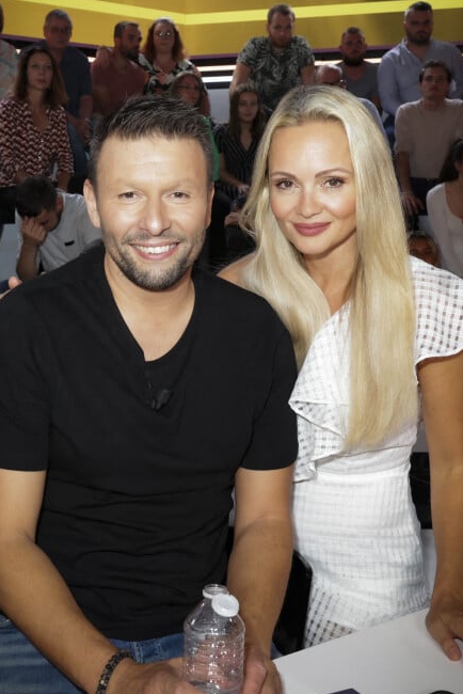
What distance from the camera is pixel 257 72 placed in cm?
714

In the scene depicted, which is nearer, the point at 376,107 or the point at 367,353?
the point at 367,353

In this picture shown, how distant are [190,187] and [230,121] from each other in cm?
483

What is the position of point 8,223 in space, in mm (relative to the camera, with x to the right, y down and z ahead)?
(-1286, -709, 5702)

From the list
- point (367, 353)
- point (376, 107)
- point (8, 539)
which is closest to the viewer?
point (8, 539)

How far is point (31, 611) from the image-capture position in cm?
158

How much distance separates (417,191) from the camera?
21.7 ft

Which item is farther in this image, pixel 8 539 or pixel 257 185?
pixel 257 185

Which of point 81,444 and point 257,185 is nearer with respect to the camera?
point 81,444

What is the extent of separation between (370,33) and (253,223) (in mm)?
7463

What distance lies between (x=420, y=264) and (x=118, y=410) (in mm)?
730

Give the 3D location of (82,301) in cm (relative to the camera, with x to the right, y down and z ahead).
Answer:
(-26, -8, 175)

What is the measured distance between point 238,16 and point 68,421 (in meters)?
8.52

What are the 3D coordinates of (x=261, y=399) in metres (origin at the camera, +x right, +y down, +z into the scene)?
(0.05, 0.10, 1.81)

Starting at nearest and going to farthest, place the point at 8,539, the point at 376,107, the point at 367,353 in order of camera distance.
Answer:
the point at 8,539 → the point at 367,353 → the point at 376,107

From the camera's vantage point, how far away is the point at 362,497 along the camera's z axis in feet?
6.37

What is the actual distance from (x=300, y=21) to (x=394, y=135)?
9.37 feet

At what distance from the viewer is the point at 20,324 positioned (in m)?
1.68

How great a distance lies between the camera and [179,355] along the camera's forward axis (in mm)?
1755

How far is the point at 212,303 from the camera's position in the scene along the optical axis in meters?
1.84

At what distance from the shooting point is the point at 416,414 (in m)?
1.94

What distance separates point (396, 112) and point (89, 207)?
549 cm

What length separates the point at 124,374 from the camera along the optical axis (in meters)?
1.70
